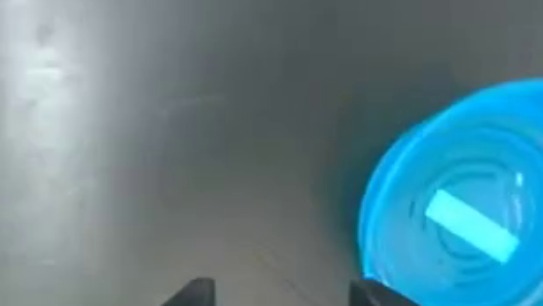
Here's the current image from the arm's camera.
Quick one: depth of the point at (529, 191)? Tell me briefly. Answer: 25.1 cm from the camera.
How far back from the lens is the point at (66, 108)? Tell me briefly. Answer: 23.7 cm, roughly.
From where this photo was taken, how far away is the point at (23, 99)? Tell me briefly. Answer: Looks like 23.0 cm.
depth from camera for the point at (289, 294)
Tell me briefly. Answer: The camera is 26.2 cm from the point at (289, 294).
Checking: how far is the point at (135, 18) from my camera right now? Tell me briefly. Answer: I'd estimate 24.1 cm.
